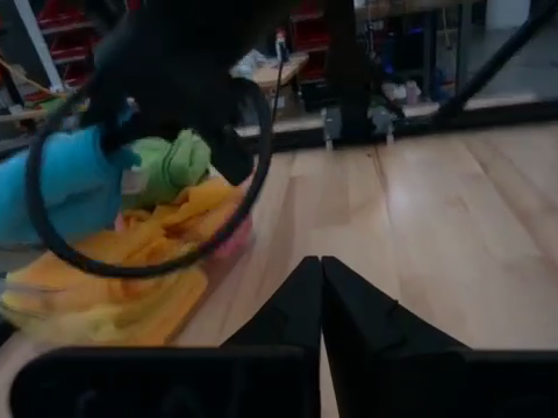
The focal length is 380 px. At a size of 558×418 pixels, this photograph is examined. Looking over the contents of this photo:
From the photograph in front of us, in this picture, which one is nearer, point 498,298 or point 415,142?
point 498,298

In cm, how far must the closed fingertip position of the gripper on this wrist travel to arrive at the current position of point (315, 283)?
2.5

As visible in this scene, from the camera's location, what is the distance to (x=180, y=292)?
1.094ft

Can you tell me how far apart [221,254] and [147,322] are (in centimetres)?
11.9

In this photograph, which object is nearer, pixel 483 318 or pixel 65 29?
pixel 483 318

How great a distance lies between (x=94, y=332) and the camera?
0.28 m

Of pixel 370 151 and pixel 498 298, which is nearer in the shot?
pixel 498 298

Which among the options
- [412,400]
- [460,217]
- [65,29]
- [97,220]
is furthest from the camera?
[65,29]

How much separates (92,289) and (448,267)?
0.991 feet

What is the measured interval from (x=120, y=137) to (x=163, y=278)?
0.12 metres

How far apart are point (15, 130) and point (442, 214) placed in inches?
106.42

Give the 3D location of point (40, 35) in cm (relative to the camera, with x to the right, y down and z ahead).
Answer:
(-246.1, -179.2, 395.0)

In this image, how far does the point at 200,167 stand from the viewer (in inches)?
15.93

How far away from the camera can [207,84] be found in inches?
8.57

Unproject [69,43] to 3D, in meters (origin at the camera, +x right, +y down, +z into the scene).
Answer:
(-2.166, -1.712, 3.950)

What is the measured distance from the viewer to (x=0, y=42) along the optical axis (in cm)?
240.6

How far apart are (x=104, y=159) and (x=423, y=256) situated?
0.963 ft

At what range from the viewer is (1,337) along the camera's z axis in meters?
0.38

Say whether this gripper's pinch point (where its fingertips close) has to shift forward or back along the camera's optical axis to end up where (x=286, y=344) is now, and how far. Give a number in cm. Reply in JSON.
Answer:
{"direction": "back", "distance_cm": 5.0}

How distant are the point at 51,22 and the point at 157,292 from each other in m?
4.71

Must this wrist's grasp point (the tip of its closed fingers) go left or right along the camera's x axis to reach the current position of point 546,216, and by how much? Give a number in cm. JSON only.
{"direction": "right", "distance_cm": 27.1}

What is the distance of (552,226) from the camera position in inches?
14.56

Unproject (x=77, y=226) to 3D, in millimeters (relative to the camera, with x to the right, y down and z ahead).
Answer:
(-148, 13, 280)

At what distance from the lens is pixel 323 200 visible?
511mm

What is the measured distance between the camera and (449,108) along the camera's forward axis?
0.64 metres

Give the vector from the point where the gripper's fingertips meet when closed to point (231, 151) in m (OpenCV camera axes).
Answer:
(-0.046, -0.059, 0.148)

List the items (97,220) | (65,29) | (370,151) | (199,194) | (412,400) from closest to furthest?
(412,400), (97,220), (199,194), (370,151), (65,29)
